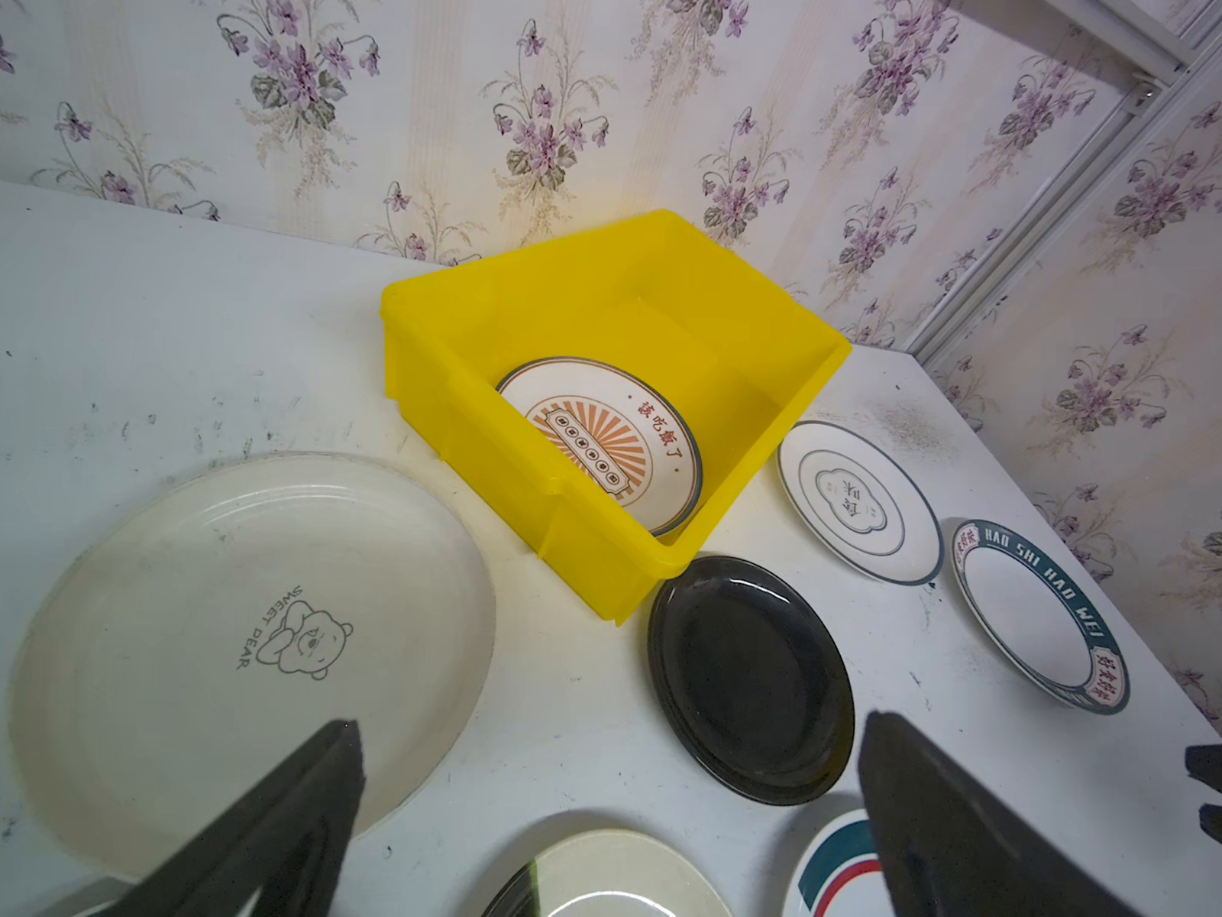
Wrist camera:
Q: Measuring sideways from the green-rimmed plate at column 1035, row 609, which edge of the frame, right or left, could a ruler reach only in the longest distance?
A: Left.
Q: Turning the photo upside down by flipping it top to bottom, on which side would the green-rimmed plate at column 1035, row 609 appear, right or left?
A: Right.
